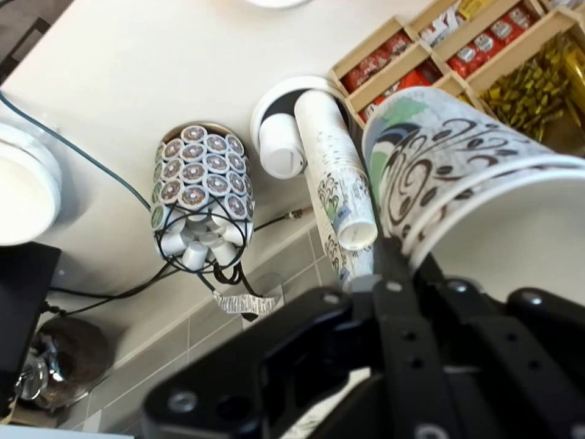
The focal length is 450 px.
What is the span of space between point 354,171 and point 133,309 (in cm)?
85.6

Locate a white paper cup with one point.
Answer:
(459,152)

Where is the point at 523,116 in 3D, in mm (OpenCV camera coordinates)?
(333, -149, 627)

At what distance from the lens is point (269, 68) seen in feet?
2.860

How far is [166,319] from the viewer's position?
124.0 centimetres

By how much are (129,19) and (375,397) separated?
0.849m

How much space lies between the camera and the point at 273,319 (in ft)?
0.368

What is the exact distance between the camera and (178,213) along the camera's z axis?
763 mm

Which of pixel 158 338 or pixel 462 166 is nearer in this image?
pixel 462 166

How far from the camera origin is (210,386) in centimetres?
9.0

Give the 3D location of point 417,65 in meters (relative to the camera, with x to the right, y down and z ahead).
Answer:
(0.206, -0.253, 0.724)

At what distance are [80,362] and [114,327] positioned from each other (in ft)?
0.396

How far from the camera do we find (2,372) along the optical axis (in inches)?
34.15

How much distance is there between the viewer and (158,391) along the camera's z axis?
8.9cm

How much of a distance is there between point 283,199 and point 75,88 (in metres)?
0.454

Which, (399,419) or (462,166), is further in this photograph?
(462,166)

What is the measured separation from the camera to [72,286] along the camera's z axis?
46.99 inches

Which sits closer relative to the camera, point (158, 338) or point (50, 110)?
point (50, 110)
